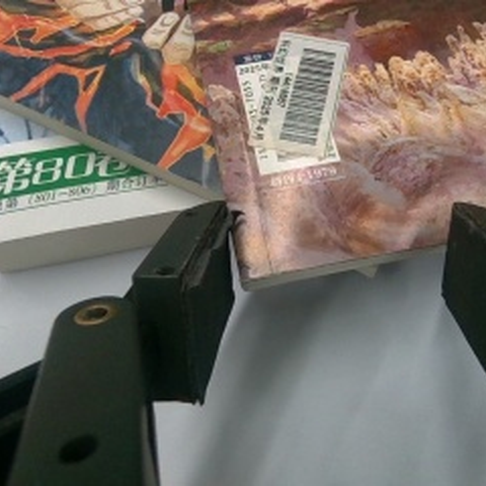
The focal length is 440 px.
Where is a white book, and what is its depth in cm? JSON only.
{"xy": [63, 205], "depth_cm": 11.6}
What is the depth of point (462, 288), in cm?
9.3
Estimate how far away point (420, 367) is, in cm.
12.0
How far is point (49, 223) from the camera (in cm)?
11.4
